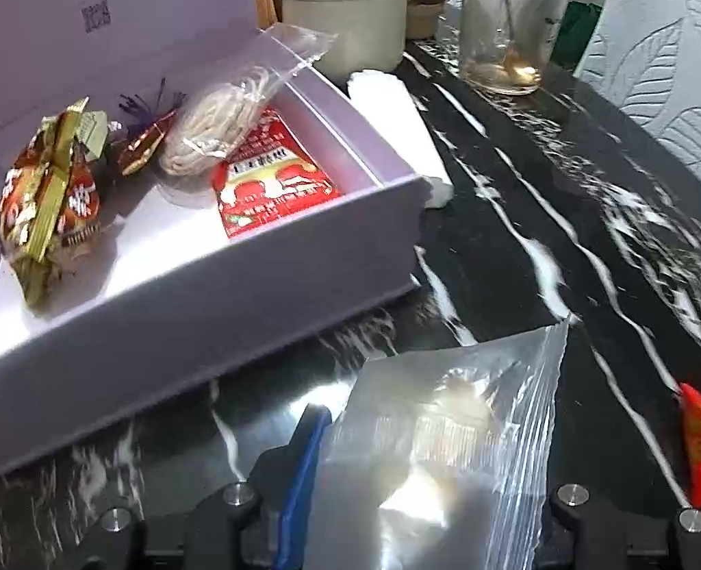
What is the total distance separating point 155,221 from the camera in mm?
207

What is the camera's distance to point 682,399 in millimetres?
124

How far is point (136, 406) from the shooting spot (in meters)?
0.143

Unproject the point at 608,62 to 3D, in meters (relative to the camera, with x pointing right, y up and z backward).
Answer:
(0.256, 0.236, -0.328)

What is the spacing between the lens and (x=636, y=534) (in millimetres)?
57

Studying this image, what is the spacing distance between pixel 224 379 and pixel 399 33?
10.73 inches

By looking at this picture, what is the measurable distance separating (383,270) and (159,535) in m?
0.120

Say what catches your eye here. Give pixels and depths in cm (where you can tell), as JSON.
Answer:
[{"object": "open lavender box", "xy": [184, 336], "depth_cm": 13.2}, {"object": "clear zip bag", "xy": [444, 486]}, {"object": "red sachet", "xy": [273, 185], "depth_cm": 20.7}, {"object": "small candy", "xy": [143, 147], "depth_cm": 21.1}, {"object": "brown-gold packet", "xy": [51, 205], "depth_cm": 14.4}, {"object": "white wrapped roll", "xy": [403, 130], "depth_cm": 22.2}]

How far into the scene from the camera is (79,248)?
17.4 centimetres

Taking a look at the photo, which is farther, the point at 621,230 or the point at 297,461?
the point at 621,230

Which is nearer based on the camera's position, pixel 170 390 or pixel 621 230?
pixel 170 390

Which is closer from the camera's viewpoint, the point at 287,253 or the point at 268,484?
the point at 268,484

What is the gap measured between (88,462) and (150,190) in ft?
0.505

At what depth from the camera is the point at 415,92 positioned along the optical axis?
296mm

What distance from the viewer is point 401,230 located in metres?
0.148

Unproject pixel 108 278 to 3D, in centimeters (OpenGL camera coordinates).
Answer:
(-12.1, 0.5, -18.4)

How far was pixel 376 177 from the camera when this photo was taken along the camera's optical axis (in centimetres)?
16.9

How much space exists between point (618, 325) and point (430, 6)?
1.154ft
